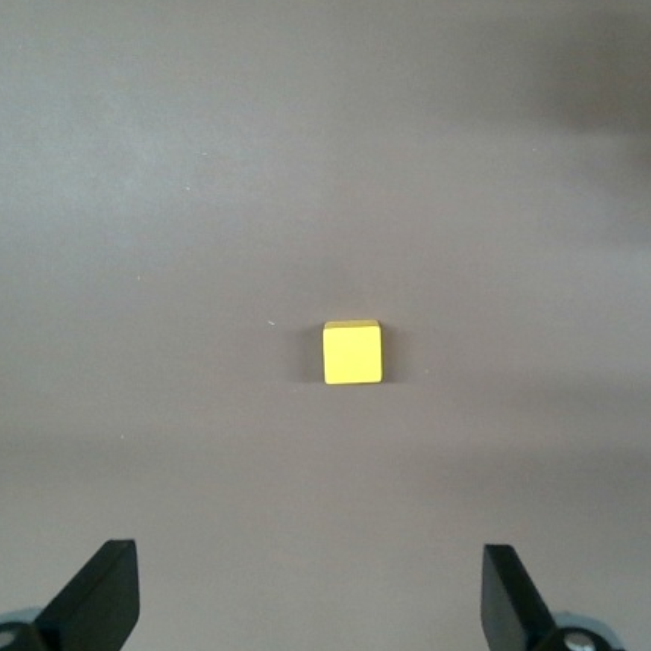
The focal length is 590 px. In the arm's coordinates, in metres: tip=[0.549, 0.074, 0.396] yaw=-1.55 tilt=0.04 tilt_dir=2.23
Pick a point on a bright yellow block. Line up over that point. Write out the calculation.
Bright yellow block: pixel (352, 342)
Going straight down, the gripper lands at: (351, 357)
Error right in the picture ≈ 0.001 m
Error up in the picture ≈ 0.013 m
Picture right, in the arm's axes = (cos(yaw), sin(yaw)) = (cos(-1.55), sin(-1.55)) = (0.021, -1.000)
Picture up, in the arm's axes = (-sin(yaw), cos(yaw)) = (1.000, 0.021)
Move = error right · picture right + error up · picture up = 0.001 · (0.021, -1.000) + 0.013 · (1.000, 0.021) = (0.013, -0.001) m
Goal = tip + move = (0.549, 0.074) + (0.013, -0.001) = (0.562, 0.073) m
Distance to move = √(0.013² + (-0.001)²) = 0.013 m
Lined up before moving (within 0.02 m)? 0.013 < 0.02, so yes
